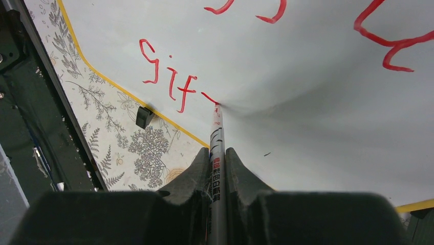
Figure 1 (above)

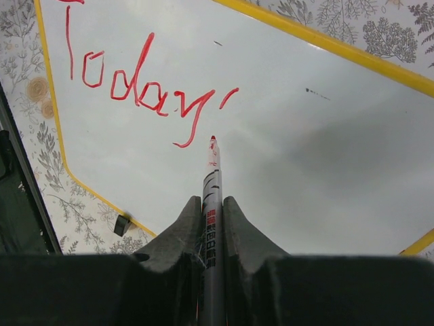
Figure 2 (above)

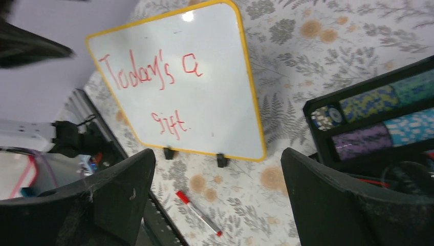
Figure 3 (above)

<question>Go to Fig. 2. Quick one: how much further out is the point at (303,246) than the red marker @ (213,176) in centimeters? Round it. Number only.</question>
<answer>9</answer>
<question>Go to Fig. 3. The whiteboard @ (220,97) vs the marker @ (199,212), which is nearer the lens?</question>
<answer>whiteboard</answer>
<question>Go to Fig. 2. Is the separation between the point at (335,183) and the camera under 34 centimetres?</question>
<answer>Yes.</answer>
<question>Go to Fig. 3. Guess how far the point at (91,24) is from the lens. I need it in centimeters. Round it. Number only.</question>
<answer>76</answer>
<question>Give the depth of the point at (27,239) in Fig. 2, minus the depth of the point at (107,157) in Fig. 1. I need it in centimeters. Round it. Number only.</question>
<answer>11</answer>
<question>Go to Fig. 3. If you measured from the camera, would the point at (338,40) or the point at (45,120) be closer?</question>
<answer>point at (338,40)</answer>
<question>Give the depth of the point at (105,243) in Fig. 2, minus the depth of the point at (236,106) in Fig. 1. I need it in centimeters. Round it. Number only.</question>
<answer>22</answer>
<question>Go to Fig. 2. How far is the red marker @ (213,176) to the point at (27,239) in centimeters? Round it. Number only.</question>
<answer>39</answer>
